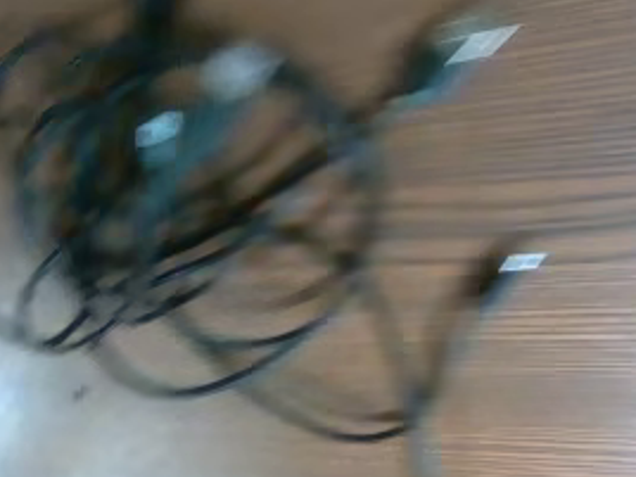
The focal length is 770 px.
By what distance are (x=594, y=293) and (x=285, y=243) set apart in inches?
4.03

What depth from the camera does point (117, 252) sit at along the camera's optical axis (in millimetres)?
308

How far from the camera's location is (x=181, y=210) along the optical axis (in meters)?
0.294

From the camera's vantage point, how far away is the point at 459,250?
0.273 m

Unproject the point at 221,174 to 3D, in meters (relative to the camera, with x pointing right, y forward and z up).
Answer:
(-0.036, 0.284, 0.024)

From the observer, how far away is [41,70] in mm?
288

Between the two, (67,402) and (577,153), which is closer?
(577,153)

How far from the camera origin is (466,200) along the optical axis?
0.266m

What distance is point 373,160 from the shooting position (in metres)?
0.269

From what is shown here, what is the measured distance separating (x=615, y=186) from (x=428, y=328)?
7.6 centimetres

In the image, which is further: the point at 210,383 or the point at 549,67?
the point at 210,383

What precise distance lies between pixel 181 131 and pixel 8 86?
0.254 feet

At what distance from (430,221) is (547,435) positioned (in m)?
0.088

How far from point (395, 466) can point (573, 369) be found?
7.7 cm

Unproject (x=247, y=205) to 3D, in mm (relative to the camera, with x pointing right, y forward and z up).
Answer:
(-27, 286, 12)

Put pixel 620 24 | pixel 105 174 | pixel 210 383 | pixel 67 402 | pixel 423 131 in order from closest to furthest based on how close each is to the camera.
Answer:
1. pixel 620 24
2. pixel 423 131
3. pixel 105 174
4. pixel 210 383
5. pixel 67 402

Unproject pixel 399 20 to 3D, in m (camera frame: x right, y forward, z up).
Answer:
(0.024, 0.251, 0.069)

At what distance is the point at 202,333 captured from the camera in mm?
311

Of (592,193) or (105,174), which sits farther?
(105,174)

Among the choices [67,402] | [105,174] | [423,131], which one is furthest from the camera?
[67,402]

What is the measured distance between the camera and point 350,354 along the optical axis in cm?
29.7

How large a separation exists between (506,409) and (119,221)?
16.0cm

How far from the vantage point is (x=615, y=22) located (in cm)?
23.8
